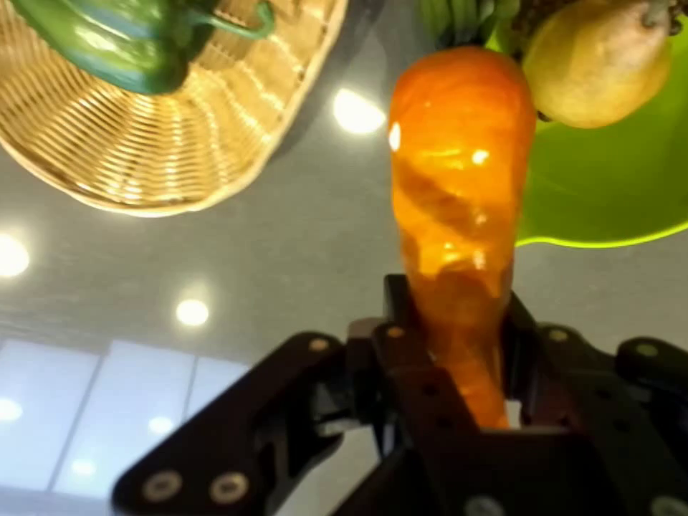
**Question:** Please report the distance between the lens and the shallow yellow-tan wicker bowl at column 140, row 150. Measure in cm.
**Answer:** Around 30.8 cm.

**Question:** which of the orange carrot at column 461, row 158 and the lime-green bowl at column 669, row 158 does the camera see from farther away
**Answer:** I think the lime-green bowl.

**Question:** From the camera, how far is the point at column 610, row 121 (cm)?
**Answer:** The depth is 26.6 cm.

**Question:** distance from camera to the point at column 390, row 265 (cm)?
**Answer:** The point at column 390, row 265 sits about 41.0 cm away.

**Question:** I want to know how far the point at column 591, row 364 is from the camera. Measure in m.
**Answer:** Close to 0.111 m.

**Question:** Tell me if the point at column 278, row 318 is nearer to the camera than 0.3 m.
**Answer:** no

